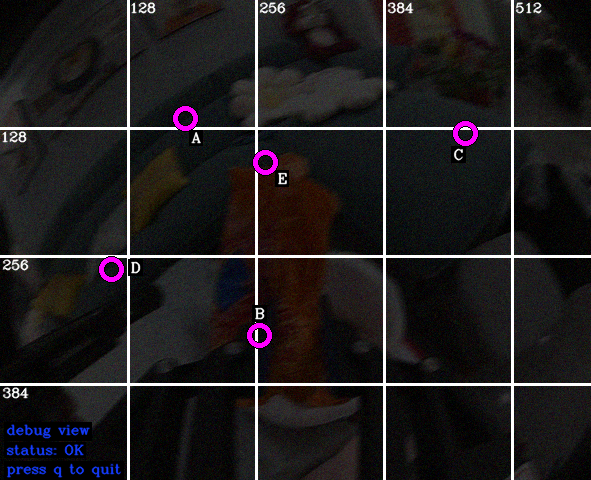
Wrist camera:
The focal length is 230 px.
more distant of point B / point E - Point E.
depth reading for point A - 116.0 centimetres.
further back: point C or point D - Point D.
